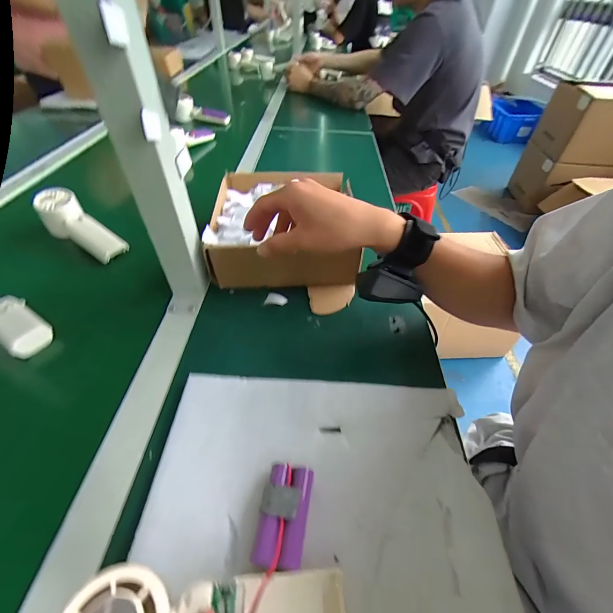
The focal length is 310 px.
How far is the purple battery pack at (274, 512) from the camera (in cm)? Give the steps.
Edges: (284, 462), (269, 569)
True size ≈ 8.3 cm
Size in the image = √((284 - 269)² + (569 - 462)²) = 108 px
Depth = focal length · true size / size in the image = 310 · 8.3 / 108 = 23.8 cm
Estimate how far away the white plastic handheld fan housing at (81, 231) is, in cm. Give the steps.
Edges: (38, 192), (111, 260)
True size ≈ 15.8 cm
Size in the image = √((111 - 38)² + (260 - 192)²) = 100 px
Depth = focal length · true size / size in the image = 310 · 15.8 / 100 = 49.0 cm
